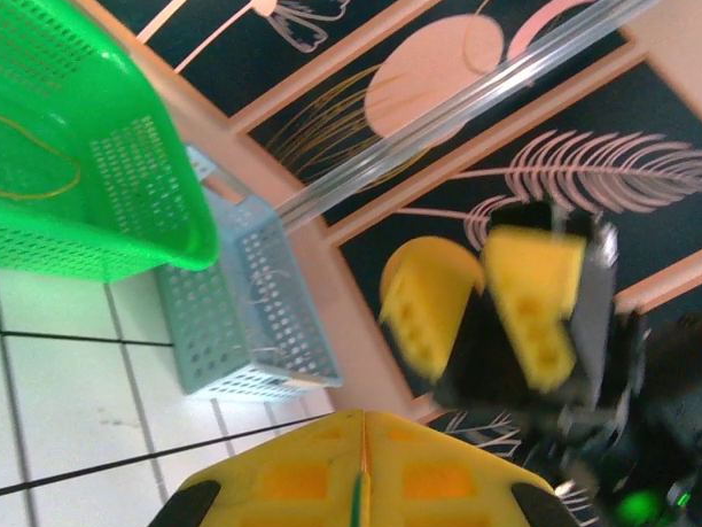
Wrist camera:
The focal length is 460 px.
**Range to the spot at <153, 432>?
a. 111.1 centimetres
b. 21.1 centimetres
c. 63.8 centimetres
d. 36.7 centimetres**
d.

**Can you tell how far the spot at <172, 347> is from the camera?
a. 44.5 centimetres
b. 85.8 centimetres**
a.

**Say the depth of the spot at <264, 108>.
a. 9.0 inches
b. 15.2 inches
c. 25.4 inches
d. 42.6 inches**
c.

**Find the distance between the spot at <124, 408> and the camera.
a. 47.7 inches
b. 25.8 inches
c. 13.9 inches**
c.

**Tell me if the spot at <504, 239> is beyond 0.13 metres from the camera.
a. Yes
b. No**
a.

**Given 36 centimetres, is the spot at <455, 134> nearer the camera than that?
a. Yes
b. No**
b.

